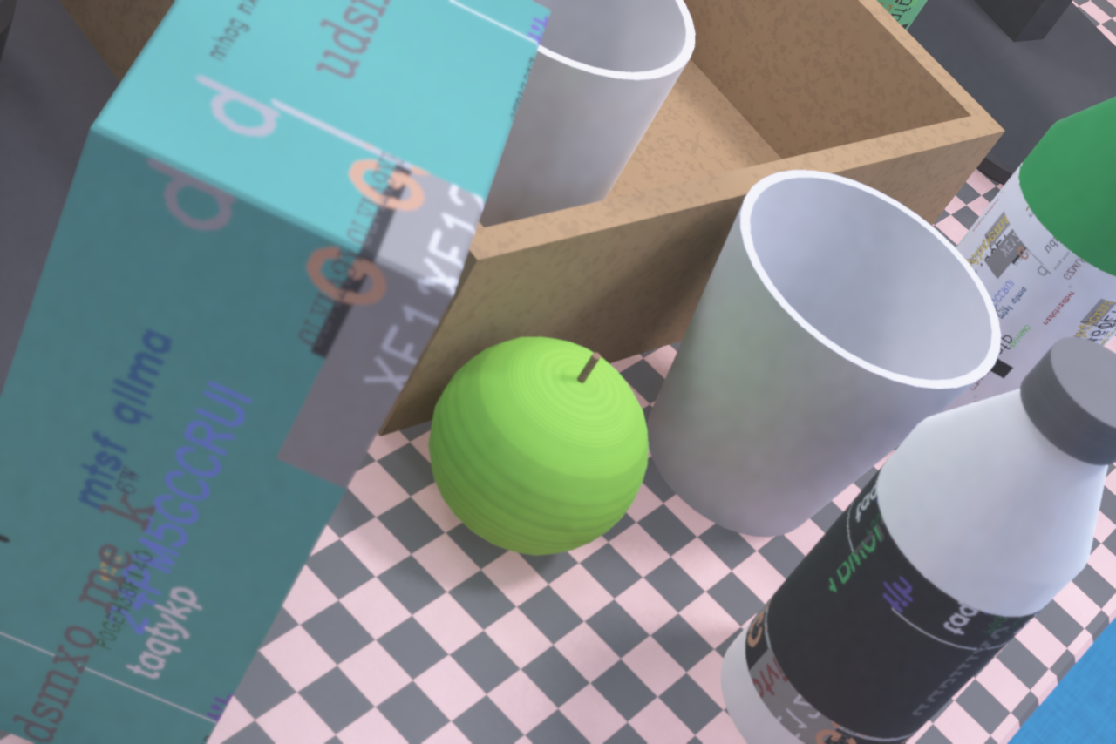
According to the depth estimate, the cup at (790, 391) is 520 mm from the camera.
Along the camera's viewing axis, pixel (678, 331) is 616 mm out.
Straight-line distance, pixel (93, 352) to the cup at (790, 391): 238 mm.
